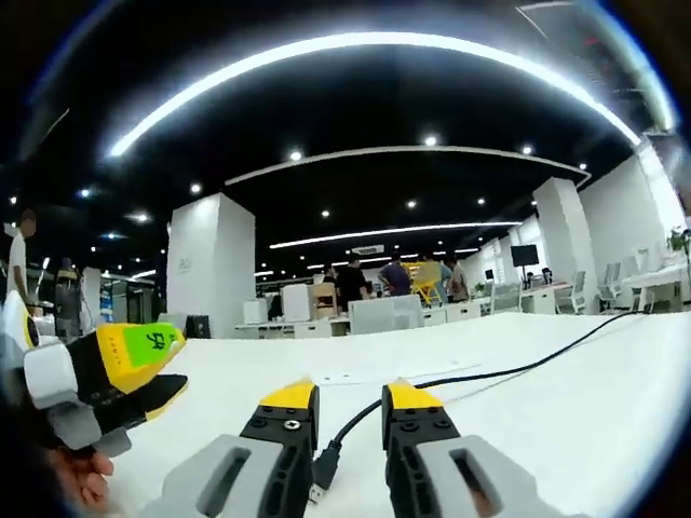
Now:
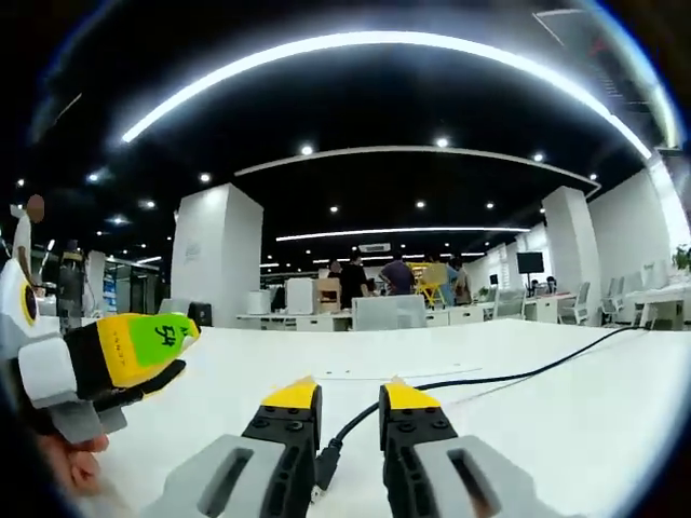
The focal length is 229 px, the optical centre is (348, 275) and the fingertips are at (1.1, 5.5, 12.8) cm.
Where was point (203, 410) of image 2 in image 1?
[200, 423]
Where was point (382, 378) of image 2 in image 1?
[383, 379]
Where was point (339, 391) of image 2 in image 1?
[335, 397]
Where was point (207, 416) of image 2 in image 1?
[209, 427]
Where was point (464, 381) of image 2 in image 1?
[461, 379]
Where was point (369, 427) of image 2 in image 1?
[367, 428]
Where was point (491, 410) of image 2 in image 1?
[490, 405]
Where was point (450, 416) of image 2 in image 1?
[451, 415]
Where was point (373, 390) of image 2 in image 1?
[369, 390]
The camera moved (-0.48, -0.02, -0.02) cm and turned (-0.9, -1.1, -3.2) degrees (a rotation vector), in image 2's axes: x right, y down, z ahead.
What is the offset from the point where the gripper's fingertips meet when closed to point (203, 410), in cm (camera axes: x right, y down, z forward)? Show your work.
In image 1: (200, 423)
Lens distortion: too large to triangulate
Depth by eye ≈ 20.2 cm
Right of the camera ≈ -17.9 cm
Down from the camera ≈ 16.7 cm
From the fingertips = (right, down, depth) - fingertips = (-17.9, 16.7, 20.2) - (1.1, 5.5, 12.8) = (-19.0, 11.2, 7.4) cm
Would the fingertips close on that exact spot? no
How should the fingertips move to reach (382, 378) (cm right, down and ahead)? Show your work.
In image 1: (383, 379)
Lens distortion: small
With the camera's turn undone = (383, 379) rotated by (0.9, 1.1, 3.2) degrees = (382, 377)
Disparity in y = 377 - 378 = -1 px, too small to triangulate
Depth by eye ≈ 35.6 cm
Right of the camera ≈ 5.8 cm
Down from the camera ≈ 17.4 cm
From the fingertips = (right, down, depth) - fingertips = (5.8, 17.4, 35.6) - (1.1, 5.5, 12.8) = (4.7, 11.9, 22.8) cm
Would the fingertips close on that exact spot? no
